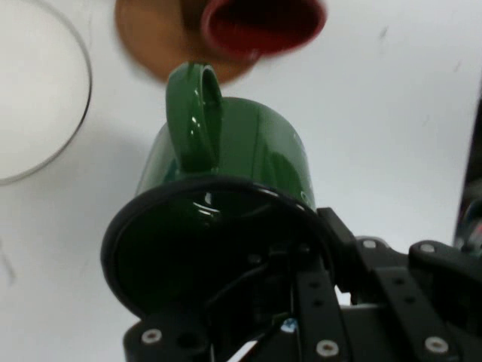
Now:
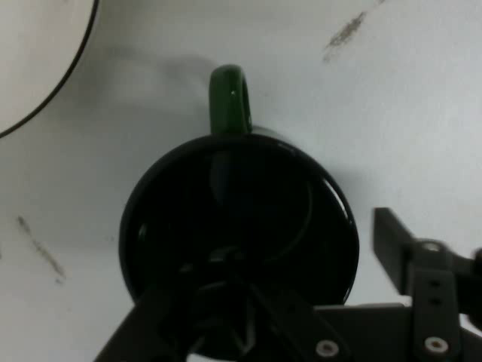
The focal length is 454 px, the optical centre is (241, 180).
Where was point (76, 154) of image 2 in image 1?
[42, 199]
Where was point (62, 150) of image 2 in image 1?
[34, 195]
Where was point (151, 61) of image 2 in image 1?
[101, 153]
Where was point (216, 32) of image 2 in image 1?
[141, 144]
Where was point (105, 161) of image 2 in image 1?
[59, 205]
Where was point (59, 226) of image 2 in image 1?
[16, 243]
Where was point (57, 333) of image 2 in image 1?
out of view
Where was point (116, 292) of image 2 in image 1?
[42, 295]
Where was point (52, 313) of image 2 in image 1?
out of view
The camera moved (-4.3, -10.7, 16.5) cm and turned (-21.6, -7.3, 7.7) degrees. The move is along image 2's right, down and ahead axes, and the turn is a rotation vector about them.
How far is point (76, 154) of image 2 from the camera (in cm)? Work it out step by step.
Same point in image 1: (42, 199)
Lens distortion: small
Without the rotation = (42, 199) rotated by (21.6, 7.3, -7.7) degrees = (93, 49)
Disparity in y = 49 − 154 = -105 px
Pixels from centre = 49 − 180 = -131 px
Depth = (focal length × move down − pixels from centre × move ahead) ÷ disparity = (454 × (-10.7) − (-131) × 16.5) ÷ (-105) = (-4857.8 − (-2161.5)) ÷ (-105) = -2696.3 ÷ (-105) = 25.7 cm
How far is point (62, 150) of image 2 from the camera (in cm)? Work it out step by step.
Same point in image 1: (34, 195)
Lens distortion: small
Without the rotation = (34, 195) rotated by (21.6, 7.3, -7.7) degrees = (85, 46)
Disparity in y = 46 − 150 = -104 px
Pixels from centre = 46 − 180 = -134 px
Depth = (focal length × move down − pixels from centre × move ahead) ÷ disparity = (454 × (-10.7) − (-134) × 16.5) ÷ (-104) = (-4857.8 − (-2211)) ÷ (-104) = -2646.8 ÷ (-104) = 25.5 cm
